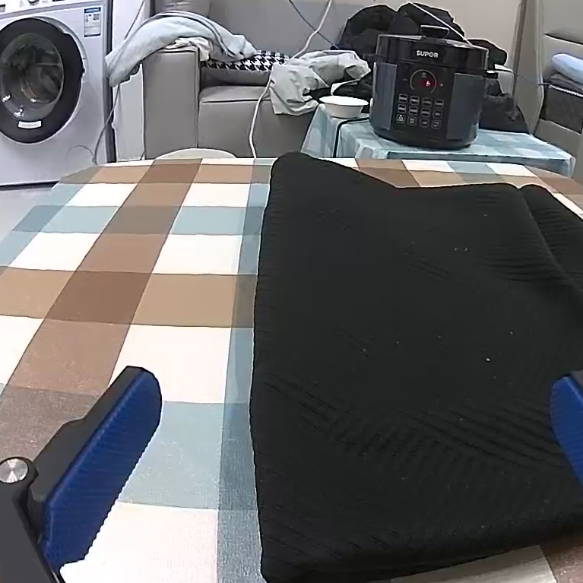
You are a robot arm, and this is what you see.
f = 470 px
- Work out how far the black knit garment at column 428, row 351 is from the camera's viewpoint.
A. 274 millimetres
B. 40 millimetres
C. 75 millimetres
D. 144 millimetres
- A.
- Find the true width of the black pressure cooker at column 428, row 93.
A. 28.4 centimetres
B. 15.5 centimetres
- A.
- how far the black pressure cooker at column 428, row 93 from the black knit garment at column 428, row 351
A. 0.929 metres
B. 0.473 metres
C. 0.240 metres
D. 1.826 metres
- A.
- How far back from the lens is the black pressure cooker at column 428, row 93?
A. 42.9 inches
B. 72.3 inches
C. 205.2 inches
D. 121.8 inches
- A.
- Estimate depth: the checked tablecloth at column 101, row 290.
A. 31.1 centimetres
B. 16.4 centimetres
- A.
